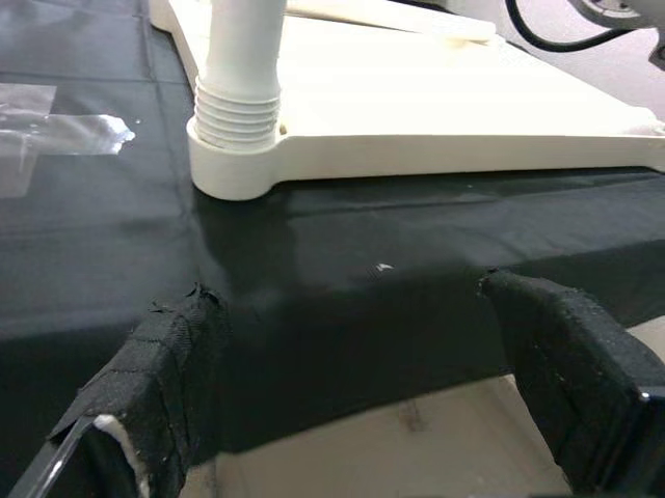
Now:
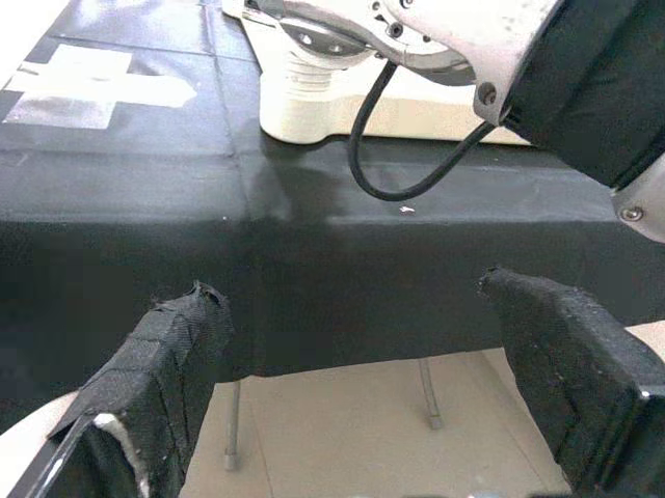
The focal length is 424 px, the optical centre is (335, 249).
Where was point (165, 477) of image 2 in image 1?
on the gripper
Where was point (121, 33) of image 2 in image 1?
[42, 60]
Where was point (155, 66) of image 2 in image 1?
[85, 102]
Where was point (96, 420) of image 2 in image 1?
on the gripper
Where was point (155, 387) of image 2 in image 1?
on the gripper
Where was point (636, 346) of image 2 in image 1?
on the gripper
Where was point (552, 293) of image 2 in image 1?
on the gripper
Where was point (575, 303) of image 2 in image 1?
on the gripper
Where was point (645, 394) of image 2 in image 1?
on the gripper
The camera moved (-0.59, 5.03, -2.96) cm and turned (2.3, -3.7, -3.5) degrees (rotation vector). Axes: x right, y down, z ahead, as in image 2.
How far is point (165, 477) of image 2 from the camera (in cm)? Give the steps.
In image 1: it moves with the camera, so can't triangulate
Depth by eye ≈ 7.2 cm
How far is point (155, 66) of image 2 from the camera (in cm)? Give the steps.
In image 1: (85, 102)
Lens distortion: small
Corrected for the turn = (85, 102) rotated by (-2.3, 3.7, 3.5) degrees = (132, 112)
Shift in y = 112 - 66 = 46 px
Pixels from centre = 112 - 249 = -137 px
Depth = (focal length · move down - pixels from centre · move ahead) / shift = (424 · 5.03 - (-137) · (-2.96)) / 46 = (2132.72 - 405.52) / 46 = 1727.2 / 46 = 37.5 cm
